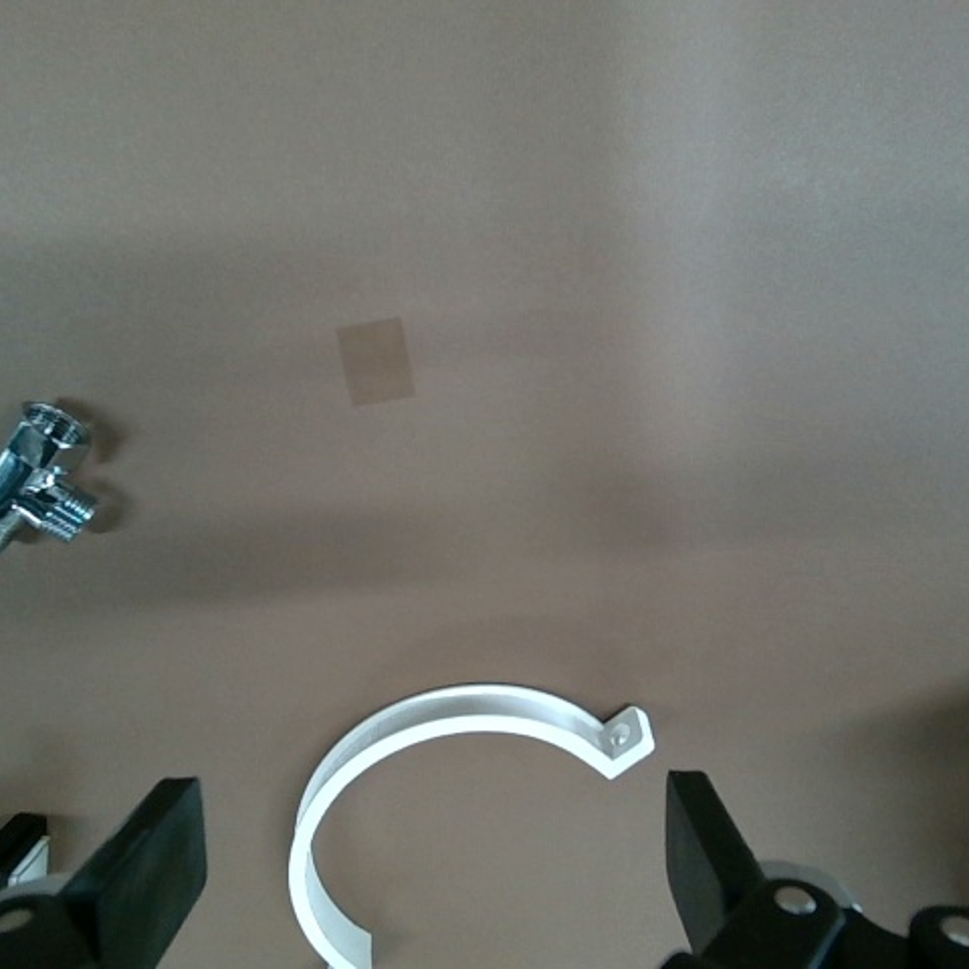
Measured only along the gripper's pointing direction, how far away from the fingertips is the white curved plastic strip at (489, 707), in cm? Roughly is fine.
The white curved plastic strip at (489, 707): 16 centimetres.
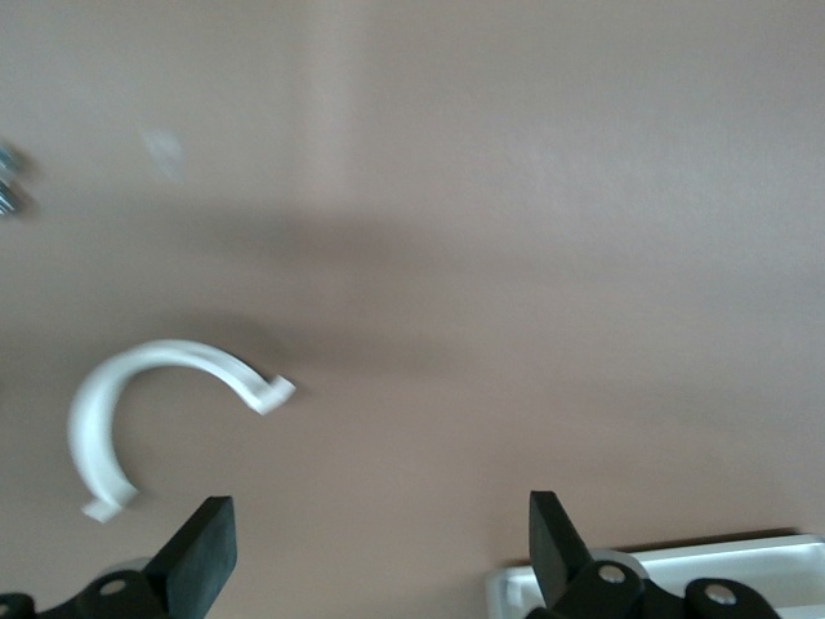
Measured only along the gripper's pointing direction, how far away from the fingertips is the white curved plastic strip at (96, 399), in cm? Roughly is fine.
The white curved plastic strip at (96, 399): 22 centimetres.
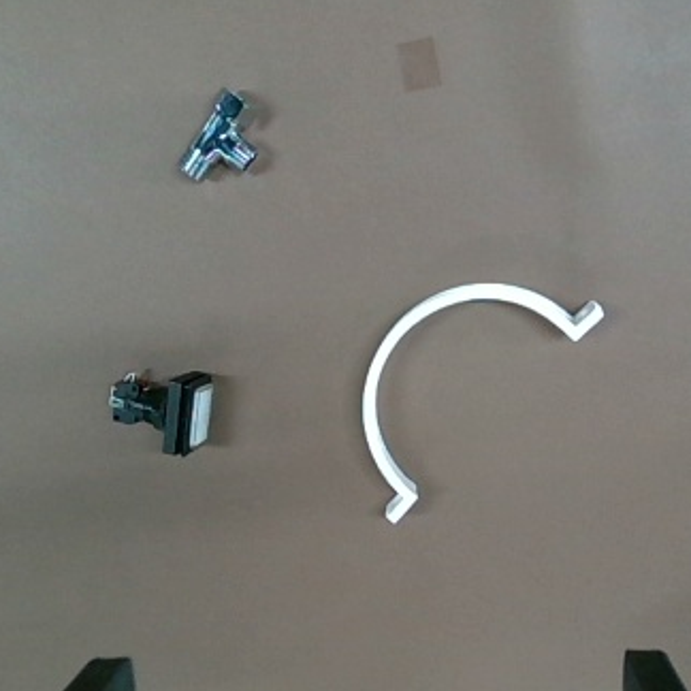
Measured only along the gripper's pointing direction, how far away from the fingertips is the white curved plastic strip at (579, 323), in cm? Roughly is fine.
The white curved plastic strip at (579, 323): 38 centimetres.
